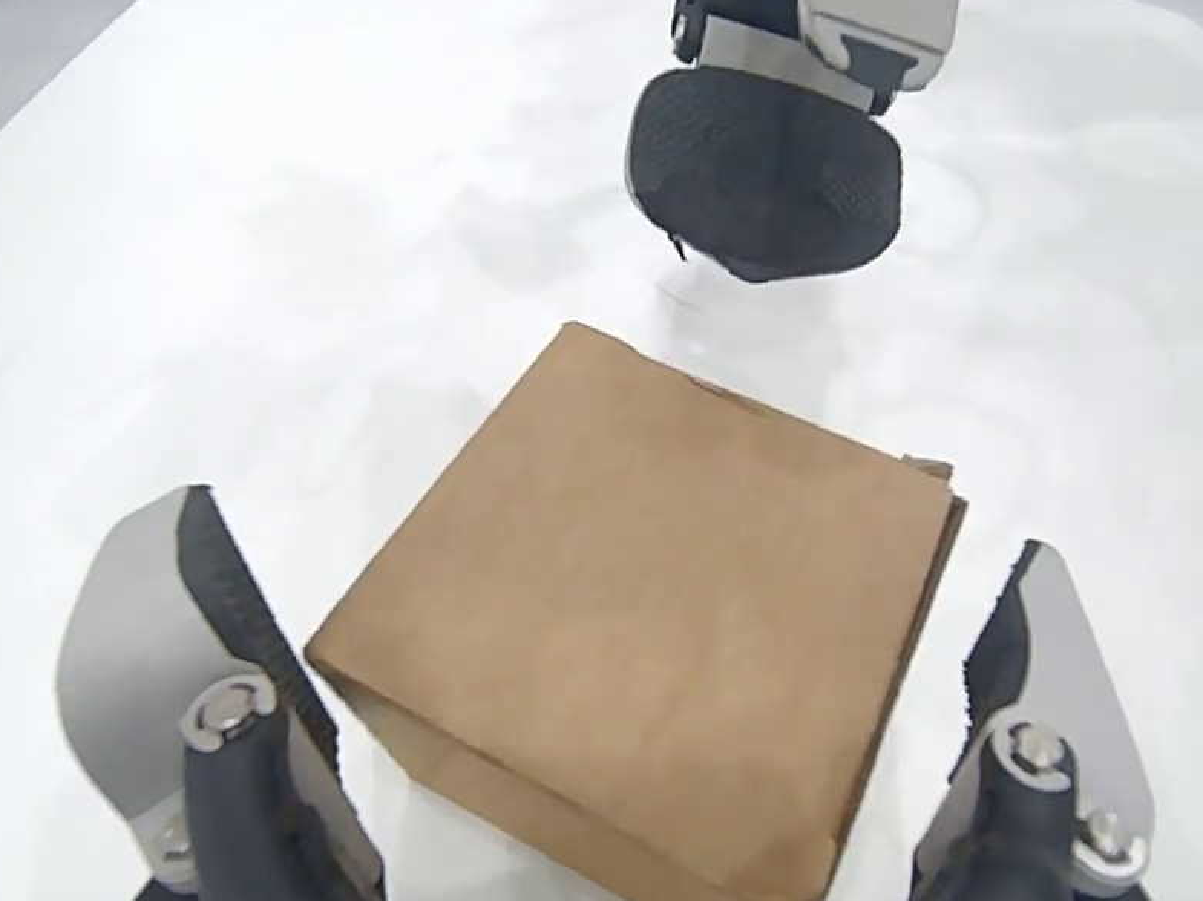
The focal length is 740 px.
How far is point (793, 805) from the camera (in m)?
0.098
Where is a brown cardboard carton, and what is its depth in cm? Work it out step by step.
Position in the image: (636, 632)
Endpoints: (392, 536), (882, 727)
Size in pixels = sqrt((882 - 392)^2 + (727 - 536)^2) = 526 px
Real size: about 7.9 cm
Distance = focal length * real size / size in pixels = 740 * 7.9 / 526 = 11.1 cm
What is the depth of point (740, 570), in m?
0.117
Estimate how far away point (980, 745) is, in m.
0.085
